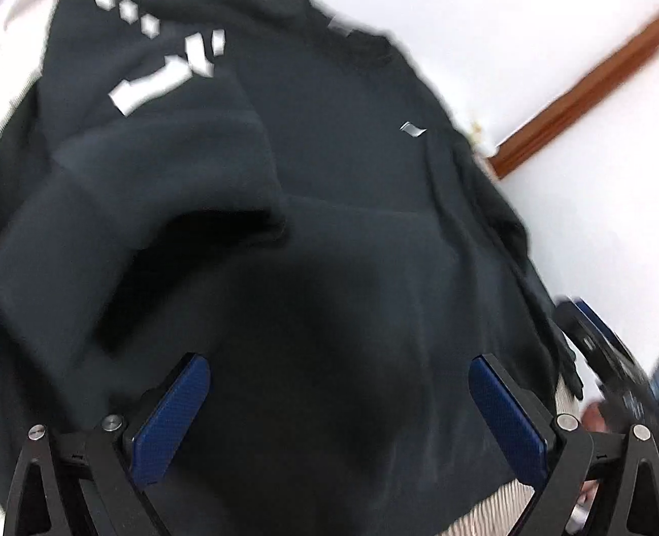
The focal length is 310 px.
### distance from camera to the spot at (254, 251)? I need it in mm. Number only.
160

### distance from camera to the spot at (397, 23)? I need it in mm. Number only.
397

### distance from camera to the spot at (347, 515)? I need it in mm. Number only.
116

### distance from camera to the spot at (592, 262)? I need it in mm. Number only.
538

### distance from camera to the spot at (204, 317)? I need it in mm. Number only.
132

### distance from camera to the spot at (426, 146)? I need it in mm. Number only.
419

